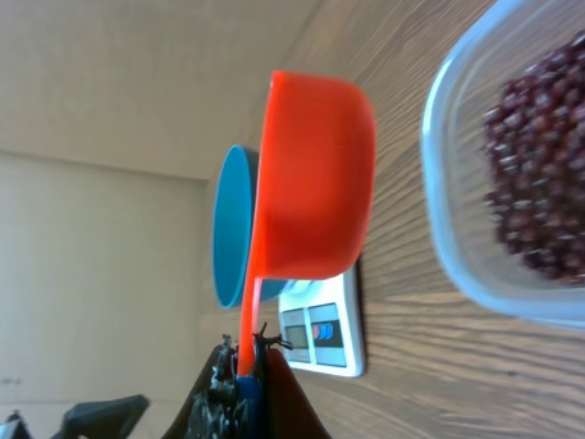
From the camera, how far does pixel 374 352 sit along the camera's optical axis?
0.348m

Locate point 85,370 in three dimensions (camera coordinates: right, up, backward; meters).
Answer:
(-0.534, -0.389, -1.029)

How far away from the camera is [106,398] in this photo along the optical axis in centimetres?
103.8

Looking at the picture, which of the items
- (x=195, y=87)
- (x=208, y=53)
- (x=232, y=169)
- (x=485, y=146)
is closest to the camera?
(x=485, y=146)

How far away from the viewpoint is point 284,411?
64mm

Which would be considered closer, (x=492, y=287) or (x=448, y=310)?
(x=492, y=287)

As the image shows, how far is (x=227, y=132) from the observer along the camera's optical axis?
89.4 centimetres

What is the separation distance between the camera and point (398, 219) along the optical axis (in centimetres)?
33.4

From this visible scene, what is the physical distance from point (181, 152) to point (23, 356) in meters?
0.643

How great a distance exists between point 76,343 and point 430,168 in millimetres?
1100

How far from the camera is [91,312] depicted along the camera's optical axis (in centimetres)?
105.4

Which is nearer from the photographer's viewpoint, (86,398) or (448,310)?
(448,310)

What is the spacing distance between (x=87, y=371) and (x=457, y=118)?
3.684 ft

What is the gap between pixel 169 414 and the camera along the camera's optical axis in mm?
1085

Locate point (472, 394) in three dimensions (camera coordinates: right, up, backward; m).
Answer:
(0.105, -0.103, -0.252)

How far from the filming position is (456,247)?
0.177 m

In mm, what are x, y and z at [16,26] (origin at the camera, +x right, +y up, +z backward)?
(-394, 276, -555)

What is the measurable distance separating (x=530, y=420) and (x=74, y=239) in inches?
43.20

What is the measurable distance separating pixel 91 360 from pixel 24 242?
0.351m

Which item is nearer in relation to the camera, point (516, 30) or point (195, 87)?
point (516, 30)

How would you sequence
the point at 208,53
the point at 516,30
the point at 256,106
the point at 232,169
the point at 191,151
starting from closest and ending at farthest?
the point at 516,30, the point at 232,169, the point at 208,53, the point at 256,106, the point at 191,151

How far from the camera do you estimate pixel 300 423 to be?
0.200 feet

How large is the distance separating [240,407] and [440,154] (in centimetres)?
15.5
